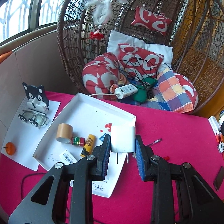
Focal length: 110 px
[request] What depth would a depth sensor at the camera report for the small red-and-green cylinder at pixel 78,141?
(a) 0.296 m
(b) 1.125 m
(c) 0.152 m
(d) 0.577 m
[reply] (a) 0.296 m
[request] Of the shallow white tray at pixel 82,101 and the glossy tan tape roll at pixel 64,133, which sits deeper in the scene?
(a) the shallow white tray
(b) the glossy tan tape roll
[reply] (a) the shallow white tray
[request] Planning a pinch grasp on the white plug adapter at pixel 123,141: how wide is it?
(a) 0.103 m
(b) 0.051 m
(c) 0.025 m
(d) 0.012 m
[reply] (c) 0.025 m
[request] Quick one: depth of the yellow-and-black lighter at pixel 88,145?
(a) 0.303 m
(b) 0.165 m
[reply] (a) 0.303 m
